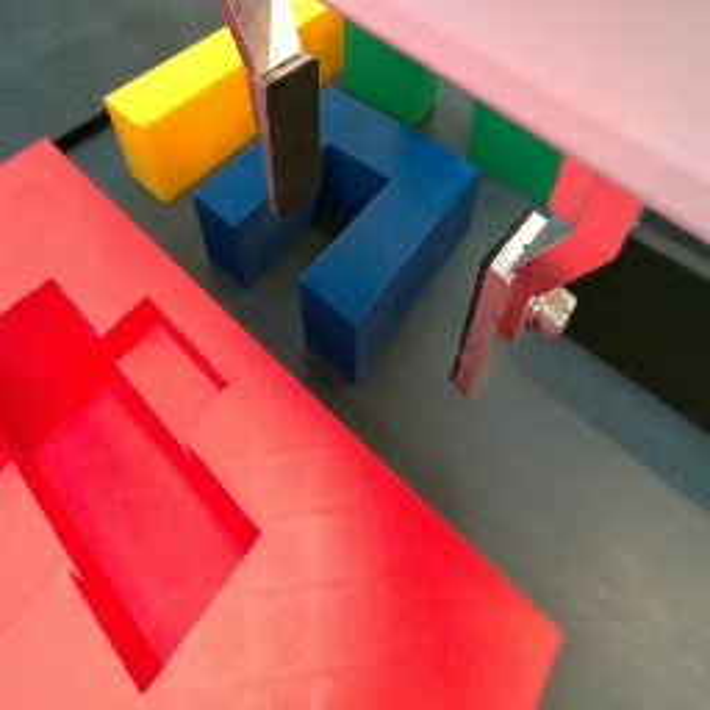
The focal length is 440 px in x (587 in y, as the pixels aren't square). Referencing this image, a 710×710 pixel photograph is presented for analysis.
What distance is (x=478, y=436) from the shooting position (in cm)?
17.7

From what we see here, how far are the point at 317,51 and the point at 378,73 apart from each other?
0.046 m

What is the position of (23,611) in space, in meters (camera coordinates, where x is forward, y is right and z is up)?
(0.096, -0.072, -0.042)

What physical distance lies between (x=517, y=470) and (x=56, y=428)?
182 mm

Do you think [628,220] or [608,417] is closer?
[628,220]

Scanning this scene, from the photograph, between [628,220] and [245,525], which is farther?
[245,525]

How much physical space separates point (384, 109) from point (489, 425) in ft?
0.621

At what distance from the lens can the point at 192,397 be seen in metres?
0.134

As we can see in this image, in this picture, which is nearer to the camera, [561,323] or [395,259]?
[561,323]

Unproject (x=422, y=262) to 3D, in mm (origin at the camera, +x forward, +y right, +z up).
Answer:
(197, 35, 33)

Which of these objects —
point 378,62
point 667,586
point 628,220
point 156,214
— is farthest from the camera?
point 378,62

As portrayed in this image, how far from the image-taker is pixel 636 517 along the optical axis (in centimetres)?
16.0

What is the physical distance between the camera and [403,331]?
203mm

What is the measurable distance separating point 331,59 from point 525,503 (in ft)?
0.856

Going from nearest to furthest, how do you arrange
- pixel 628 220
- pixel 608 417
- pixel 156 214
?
pixel 628 220, pixel 608 417, pixel 156 214

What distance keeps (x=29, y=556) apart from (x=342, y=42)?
0.299 metres

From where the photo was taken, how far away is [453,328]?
203mm

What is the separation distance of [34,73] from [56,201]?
15.1cm

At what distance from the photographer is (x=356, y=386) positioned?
18.9 cm

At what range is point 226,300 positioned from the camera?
0.698 ft

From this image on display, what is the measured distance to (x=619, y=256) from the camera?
166 millimetres

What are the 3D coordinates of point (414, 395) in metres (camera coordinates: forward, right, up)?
(0.186, 0.029, -0.012)

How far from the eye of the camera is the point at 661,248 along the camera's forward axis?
157 mm
